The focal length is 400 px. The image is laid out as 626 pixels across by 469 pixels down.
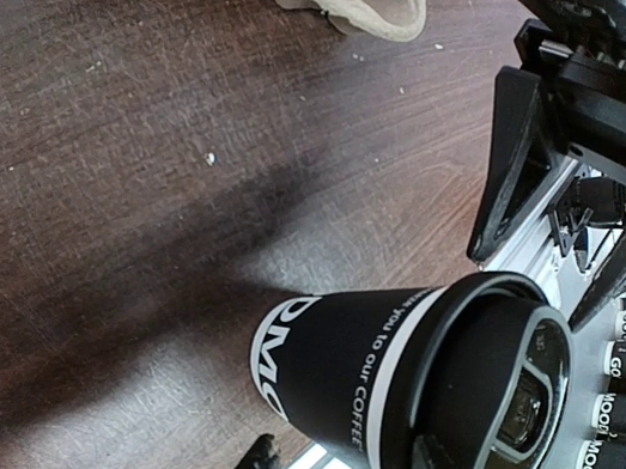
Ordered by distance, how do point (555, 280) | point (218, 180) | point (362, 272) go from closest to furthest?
point (218, 180), point (362, 272), point (555, 280)

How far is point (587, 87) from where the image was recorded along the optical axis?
0.116 meters

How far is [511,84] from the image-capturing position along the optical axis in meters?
0.136

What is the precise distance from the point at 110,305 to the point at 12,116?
8.8 centimetres

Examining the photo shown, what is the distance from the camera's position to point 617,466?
16.33 inches

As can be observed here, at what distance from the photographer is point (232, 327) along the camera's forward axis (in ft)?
0.592

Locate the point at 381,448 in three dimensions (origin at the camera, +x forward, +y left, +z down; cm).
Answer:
(9.7, -1.8, 5.8)

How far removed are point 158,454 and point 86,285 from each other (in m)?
0.080

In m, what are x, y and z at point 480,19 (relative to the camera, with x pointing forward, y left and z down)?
(0.349, -0.168, -0.223)

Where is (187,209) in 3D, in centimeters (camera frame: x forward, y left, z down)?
(17.2, 5.5, -1.1)

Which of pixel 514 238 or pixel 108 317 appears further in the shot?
pixel 514 238

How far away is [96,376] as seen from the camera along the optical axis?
0.465ft

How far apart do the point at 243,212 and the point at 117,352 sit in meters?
0.085

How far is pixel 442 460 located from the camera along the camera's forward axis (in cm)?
7.4

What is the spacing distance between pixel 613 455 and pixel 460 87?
584 mm

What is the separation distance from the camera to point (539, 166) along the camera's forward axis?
16.6 cm

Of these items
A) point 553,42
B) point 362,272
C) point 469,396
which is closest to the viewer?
point 469,396

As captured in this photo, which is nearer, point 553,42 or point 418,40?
point 553,42

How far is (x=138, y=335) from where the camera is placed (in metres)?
0.155

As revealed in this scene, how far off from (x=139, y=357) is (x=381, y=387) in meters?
0.105

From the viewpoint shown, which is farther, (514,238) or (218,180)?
(514,238)

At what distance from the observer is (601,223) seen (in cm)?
41.6

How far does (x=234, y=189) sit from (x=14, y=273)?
0.104 metres
